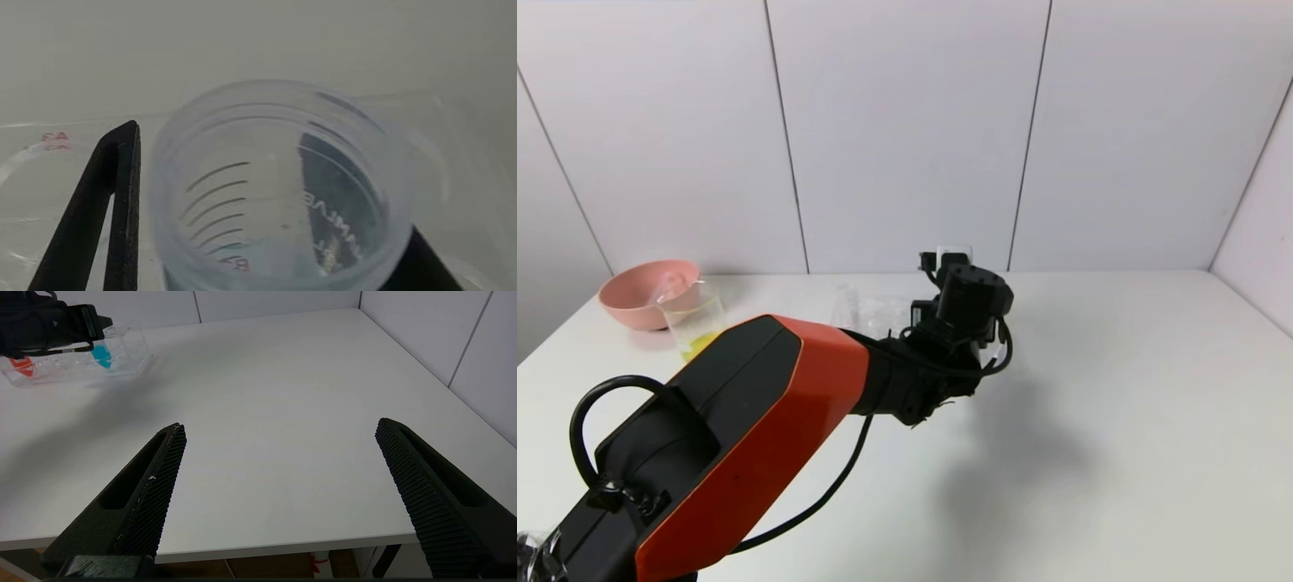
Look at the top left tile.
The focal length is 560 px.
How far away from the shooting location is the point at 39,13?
0.243 metres

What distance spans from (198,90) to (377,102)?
7.4 cm

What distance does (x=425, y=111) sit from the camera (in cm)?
24.0

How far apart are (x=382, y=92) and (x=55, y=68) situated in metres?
0.138

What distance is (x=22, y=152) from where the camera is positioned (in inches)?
7.89

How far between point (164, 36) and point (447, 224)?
138mm

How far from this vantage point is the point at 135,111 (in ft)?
0.717

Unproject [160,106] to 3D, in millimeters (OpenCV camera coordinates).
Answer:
(-40, -16, 222)

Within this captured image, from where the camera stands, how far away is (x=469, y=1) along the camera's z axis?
285 mm

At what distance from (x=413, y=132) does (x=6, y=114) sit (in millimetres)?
163

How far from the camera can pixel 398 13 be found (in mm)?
274

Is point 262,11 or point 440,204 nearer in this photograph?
point 440,204

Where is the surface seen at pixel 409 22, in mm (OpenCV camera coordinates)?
(68, -57, 270)

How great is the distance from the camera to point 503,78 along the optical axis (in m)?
0.257

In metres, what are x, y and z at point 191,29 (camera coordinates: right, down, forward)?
(-0.031, -0.052, 0.249)

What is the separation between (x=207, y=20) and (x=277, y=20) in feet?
0.106

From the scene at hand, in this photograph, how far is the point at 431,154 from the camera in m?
0.227

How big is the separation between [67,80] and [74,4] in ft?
0.154

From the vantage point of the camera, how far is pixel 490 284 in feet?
0.649
